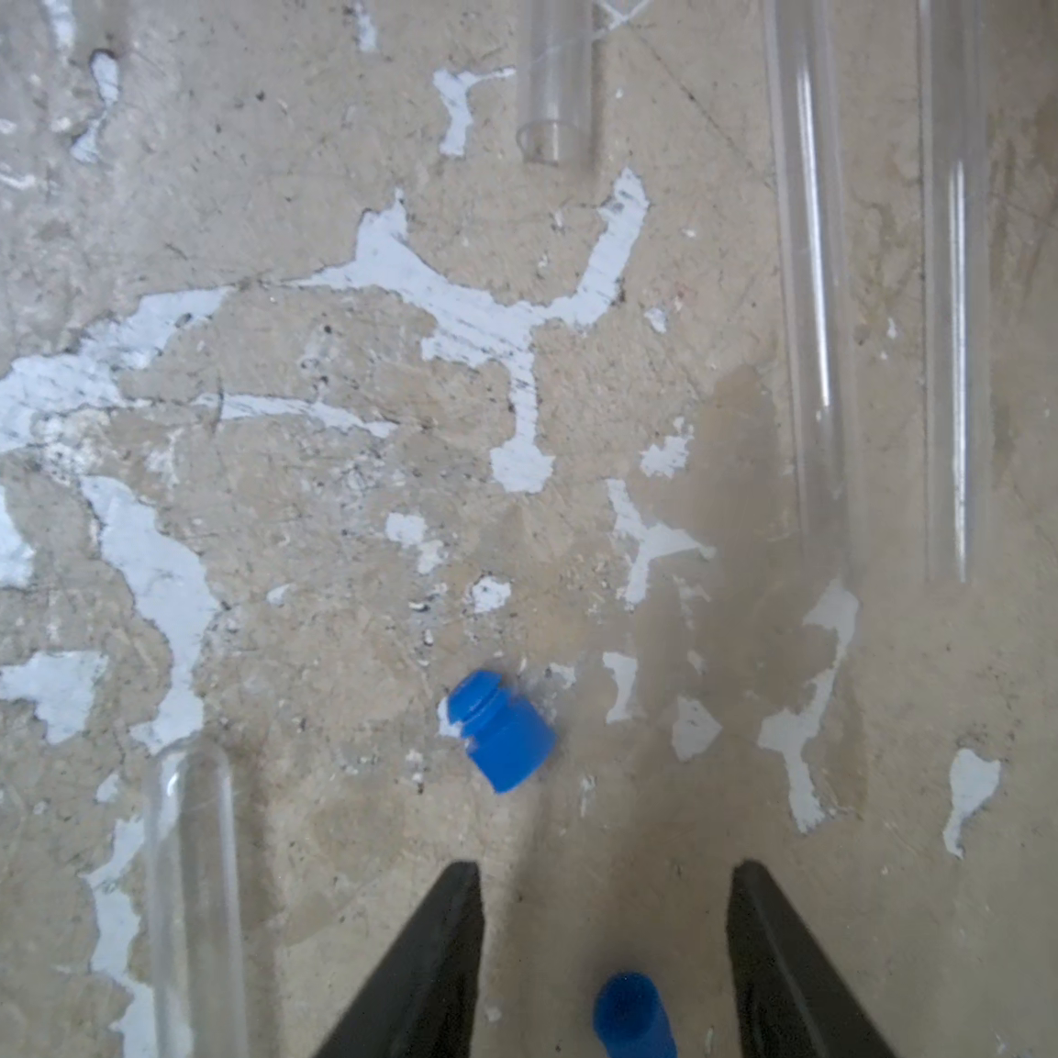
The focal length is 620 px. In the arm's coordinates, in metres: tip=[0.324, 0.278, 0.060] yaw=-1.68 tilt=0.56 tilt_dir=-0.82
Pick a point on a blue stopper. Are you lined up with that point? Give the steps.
Blue stopper: at (634, 1030)
Where the gripper would land: (527, 777)
Offset right in the picture ≈ 0.022 m
Offset up in the picture ≈ -0.053 m
Picture right, in the arm's axes = (cos(yaw), sin(yaw)) = (cos(-1.68), sin(-1.68)) = (-0.109, -0.994)
Picture up, in the arm's axes = (-sin(yaw), cos(yaw)) = (0.994, -0.109)
Move = offset right × picture right + offset up × picture up = 0.022 × (-0.109, -0.994) + (-0.053) × (0.994, -0.109) = (-0.055, -0.016) m
Goal = tip + move = (0.324, 0.278) + (-0.055, -0.016) = (0.269, 0.262) m
Distance to move = √((-0.055)² + (-0.016)²) = 0.057 m
Lined up (within 0.02 m)? 0.057 ≥ 0.02, so no
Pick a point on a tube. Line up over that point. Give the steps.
Tube: at (194, 865)
Where the gripper would land: (527, 777)
Offset right in the picture ≈ -0.064 m
Offset up in the picture ≈ -0.005 m
Picture right, in the arm's axes = (cos(yaw), sin(yaw)) = (cos(-1.68), sin(-1.68)) = (-0.109, -0.994)
Picture up, in the arm's axes = (-sin(yaw), cos(yaw)) = (0.994, -0.109)
Move = offset right × picture right + offset up × picture up = -0.064 × (-0.109, -0.994) + (-0.005) × (0.994, -0.109) = (0.002, 0.064) m
Goal = tip + move = (0.324, 0.278) + (0.002, 0.064) = (0.326, 0.342) m
Distance to move = √(0.002² + 0.064²) = 0.064 m
Lined up before moving (within 0.02 m)? 0.064 ≥ 0.02, so no
